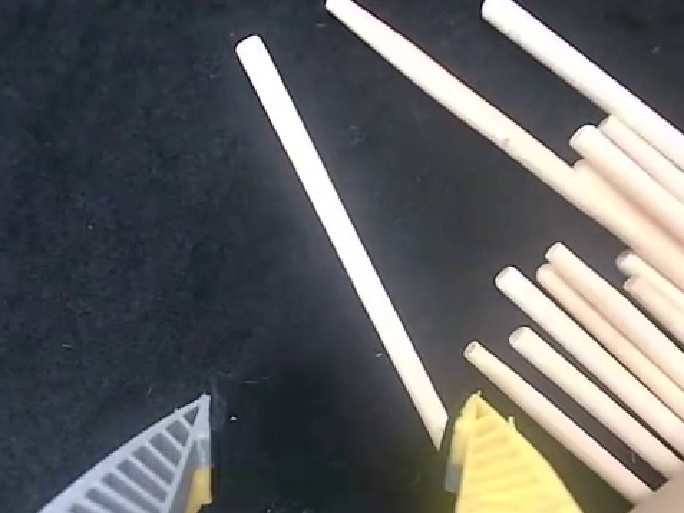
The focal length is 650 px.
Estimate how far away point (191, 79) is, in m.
0.140
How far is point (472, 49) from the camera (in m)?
0.143
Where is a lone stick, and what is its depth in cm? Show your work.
Location: (339, 238)
Endpoints: (245, 38), (442, 433)
Size in pixels = sqrt((442 - 245)^2 + (433 - 38)^2) = 441 px
True size: about 9.8 cm
Distance = focal length * true size / size in pixels = 650 * 9.8 / 441 = 14.4 cm
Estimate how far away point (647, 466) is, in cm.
15.1
